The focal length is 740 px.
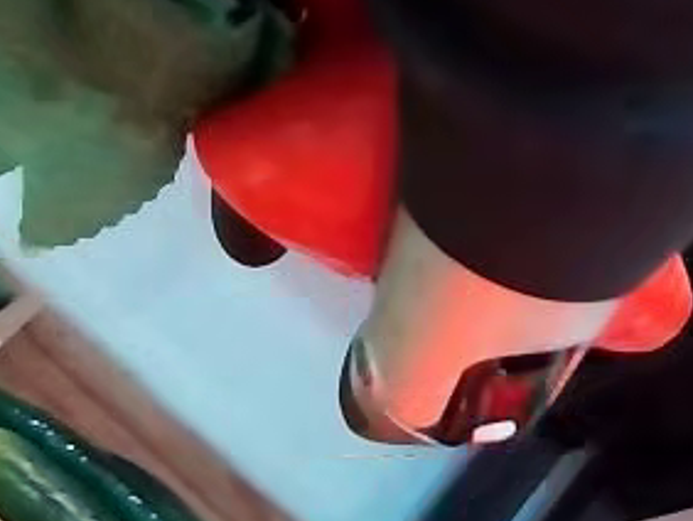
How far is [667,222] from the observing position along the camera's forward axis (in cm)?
8.5

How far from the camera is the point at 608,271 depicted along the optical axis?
0.093m

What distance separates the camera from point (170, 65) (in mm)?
107

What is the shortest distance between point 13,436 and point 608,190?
419 millimetres

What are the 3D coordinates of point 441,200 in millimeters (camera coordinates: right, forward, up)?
(12, 92, 8)

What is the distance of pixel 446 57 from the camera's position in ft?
0.248

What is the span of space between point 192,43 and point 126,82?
12 mm

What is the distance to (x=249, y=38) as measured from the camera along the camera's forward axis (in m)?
0.107

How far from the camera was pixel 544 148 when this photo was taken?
77mm

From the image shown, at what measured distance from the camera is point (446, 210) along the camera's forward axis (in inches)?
3.65

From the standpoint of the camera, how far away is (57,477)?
0.419m

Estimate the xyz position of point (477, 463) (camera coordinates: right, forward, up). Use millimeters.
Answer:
(113, 662, -173)

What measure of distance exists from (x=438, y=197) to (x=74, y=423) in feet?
1.423

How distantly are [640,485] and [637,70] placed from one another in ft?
2.095

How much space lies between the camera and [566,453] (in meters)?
0.668

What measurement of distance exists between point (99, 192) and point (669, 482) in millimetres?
606

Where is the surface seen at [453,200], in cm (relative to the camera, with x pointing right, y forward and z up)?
(1.3, 9.1, 0.8)
